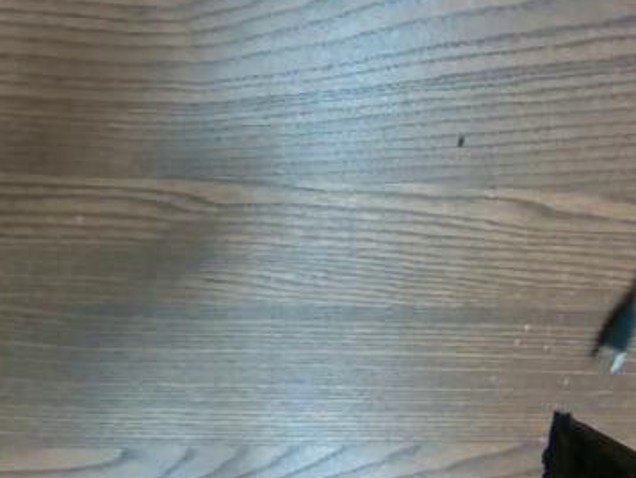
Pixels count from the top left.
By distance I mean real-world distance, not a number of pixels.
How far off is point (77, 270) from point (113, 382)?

Close to 70 mm.

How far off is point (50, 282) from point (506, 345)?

Close to 274 mm.

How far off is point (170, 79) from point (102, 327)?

Close to 143 mm.

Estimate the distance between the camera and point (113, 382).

About 329 mm from the camera.

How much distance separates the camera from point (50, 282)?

Depth: 311 mm.

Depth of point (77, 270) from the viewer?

I'd say 312 mm.

